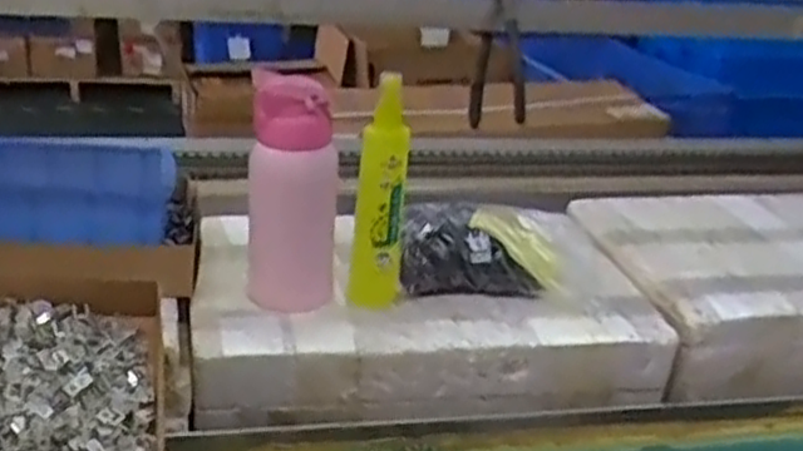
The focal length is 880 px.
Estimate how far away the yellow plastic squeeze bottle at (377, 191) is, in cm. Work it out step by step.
Edge pixels: (394, 73), (371, 309)
Actual size ≈ 21.0 cm
Size in pixels = √((394 - 371)² + (309 - 73)²) = 237 px
Depth = focal length × actual size / size in pixels = 880 × 21.0 / 237 = 78.0 cm
